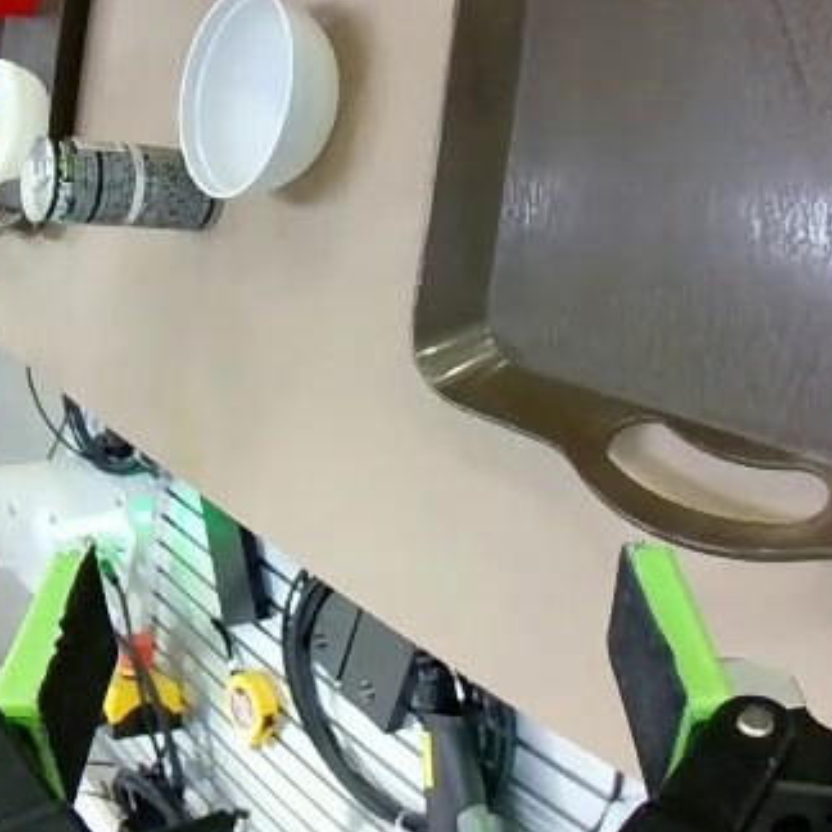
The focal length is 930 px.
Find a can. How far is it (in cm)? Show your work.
Position in the image: (73, 183)
Opposite edges: (119, 224), (123, 144)
Span in the image = √((123 - 119)² + (224 - 144)²) = 80 px
True span ≈ 4.7 cm
Distance from the camera = focal length × true span / span in the image = 930 × 4.7 / 80 = 54.6 cm
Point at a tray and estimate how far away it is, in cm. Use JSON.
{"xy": [792, 157], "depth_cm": 28.1}
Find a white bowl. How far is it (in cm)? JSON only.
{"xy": [240, 91], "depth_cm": 52.9}
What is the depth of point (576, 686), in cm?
34.9
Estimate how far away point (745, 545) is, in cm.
26.0
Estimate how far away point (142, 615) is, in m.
0.96
